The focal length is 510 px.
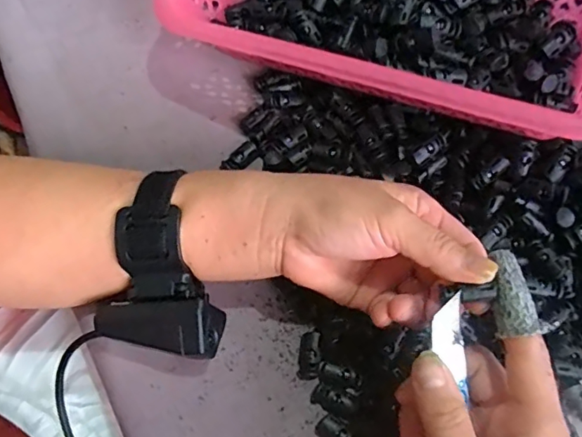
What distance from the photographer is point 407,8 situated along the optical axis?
0.33 metres

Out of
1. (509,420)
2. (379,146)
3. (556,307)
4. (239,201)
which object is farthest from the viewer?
(379,146)

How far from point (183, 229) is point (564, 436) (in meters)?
0.21

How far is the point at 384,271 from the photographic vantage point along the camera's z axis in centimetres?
29.2

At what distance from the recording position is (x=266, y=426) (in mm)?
310

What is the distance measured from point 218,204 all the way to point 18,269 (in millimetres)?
116

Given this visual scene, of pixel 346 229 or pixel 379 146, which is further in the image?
pixel 379 146

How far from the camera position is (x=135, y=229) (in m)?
0.28

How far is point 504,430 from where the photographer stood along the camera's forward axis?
23.6cm

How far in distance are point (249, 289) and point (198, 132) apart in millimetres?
125

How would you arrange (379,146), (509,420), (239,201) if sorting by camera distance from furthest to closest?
(379,146), (239,201), (509,420)

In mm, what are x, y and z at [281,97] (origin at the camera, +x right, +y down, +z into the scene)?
(-7, -91, 385)

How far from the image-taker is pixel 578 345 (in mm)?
311

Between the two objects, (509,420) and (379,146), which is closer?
(509,420)

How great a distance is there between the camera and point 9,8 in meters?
0.43

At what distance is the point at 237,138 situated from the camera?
0.38 m

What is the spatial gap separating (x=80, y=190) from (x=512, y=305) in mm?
235

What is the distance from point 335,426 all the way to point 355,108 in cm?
21.1

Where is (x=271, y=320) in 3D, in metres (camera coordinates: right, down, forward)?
(-0.013, 0.067, 0.333)

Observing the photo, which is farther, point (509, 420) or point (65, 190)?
point (65, 190)

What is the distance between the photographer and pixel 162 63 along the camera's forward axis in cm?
40.7

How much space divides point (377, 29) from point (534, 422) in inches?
9.64

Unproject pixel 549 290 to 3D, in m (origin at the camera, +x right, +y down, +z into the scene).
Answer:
(0.159, 0.045, 0.309)
